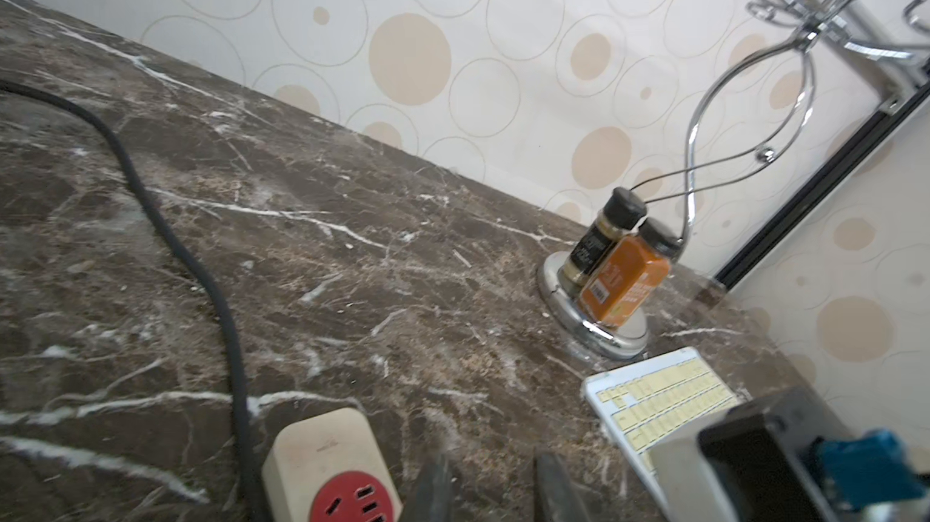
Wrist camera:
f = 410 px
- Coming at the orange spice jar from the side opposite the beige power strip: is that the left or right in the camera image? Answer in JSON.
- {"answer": "right"}
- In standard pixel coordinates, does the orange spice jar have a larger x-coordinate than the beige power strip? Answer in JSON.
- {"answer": "yes"}
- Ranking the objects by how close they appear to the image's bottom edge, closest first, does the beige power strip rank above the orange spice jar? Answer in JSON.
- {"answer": "yes"}
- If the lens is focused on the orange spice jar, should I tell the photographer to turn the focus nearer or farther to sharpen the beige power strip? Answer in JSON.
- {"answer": "nearer"}
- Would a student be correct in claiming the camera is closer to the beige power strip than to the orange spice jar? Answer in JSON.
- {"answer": "yes"}
